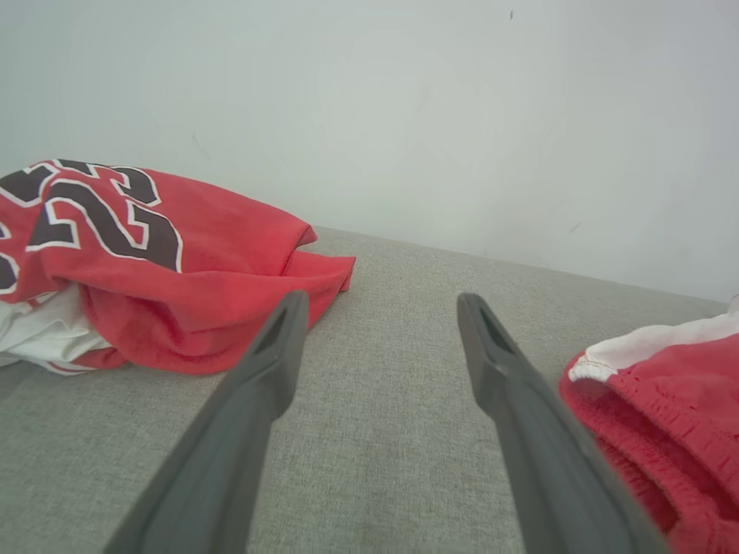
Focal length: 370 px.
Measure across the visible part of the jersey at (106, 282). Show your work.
Physical size ≈ 11.2 cm
Edges: (89, 163), (119, 366)
Size in pixels = √((119 - 89)² + (366 - 163)²) = 205 px
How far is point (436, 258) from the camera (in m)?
0.387
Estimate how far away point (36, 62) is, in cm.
51.4
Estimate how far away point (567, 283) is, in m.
0.378
